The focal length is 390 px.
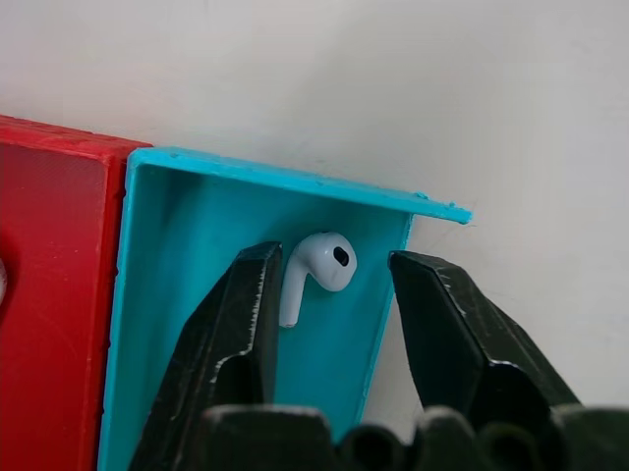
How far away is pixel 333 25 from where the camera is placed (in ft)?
0.324

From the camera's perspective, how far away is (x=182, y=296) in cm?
10.4

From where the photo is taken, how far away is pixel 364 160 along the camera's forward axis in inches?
4.16

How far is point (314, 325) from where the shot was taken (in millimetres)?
110

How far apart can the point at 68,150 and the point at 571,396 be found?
101mm

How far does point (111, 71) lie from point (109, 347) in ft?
0.218

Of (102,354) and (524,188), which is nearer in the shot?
(102,354)

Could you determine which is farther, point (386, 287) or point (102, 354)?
point (386, 287)

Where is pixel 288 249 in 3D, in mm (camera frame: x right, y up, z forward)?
(-6, -4, 107)

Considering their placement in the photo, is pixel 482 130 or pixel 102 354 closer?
pixel 102 354

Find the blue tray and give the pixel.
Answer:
(197, 294)

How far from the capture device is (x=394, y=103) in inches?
4.10

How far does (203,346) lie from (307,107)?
0.218ft

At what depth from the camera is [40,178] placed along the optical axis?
92 mm

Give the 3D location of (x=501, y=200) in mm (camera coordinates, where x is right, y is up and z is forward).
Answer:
(55, 10, 112)

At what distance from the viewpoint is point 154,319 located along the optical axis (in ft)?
0.324

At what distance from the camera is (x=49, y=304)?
0.319 ft
